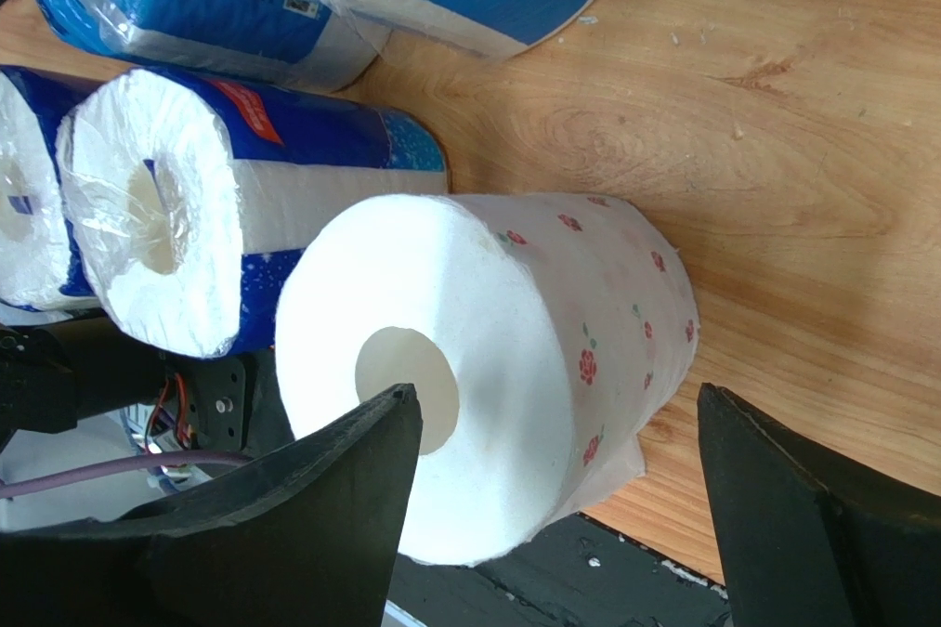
Listing them right to left as the camera sees them, which should I name first, the white roll at pixel (x=502, y=300) or the blue-wrapped paper roll at pixel (x=27, y=263)?
Answer: The white roll.
Would a stick that only spans the distance from the camera to the white roll at pixel (x=502, y=300) be long enough to touch the blue-wrapped paper roll at pixel (x=27, y=263) from the camera?
Answer: No.
If the white roll at pixel (x=502, y=300) got shoved toward the blue-wrapped paper roll at pixel (x=27, y=263), would it move to the right from the camera's view?
Answer: No.
Moving the white roll at pixel (x=502, y=300) and the blue-wrapped paper roll at pixel (x=27, y=263) only sideways so that one eclipses the other as seen from the camera, which does the eclipsing, the blue-wrapped paper roll at pixel (x=27, y=263) or the white roll at pixel (x=502, y=300)?
Answer: The white roll.
